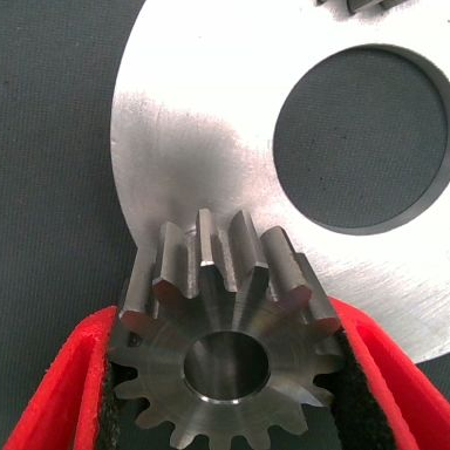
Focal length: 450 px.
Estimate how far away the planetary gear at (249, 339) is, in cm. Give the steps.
Physical size ~ 3.9 cm
Edge pixels: (120, 308), (340, 361)
Size in pixels = sqrt((340 - 120)**2 + (361 - 308)**2) = 226 px
Depth = focal length * physical size / size in pixels = 450 * 3.9 / 226 = 7.8 cm
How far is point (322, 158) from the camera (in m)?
0.126
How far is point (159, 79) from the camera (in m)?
0.116
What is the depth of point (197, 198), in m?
0.122
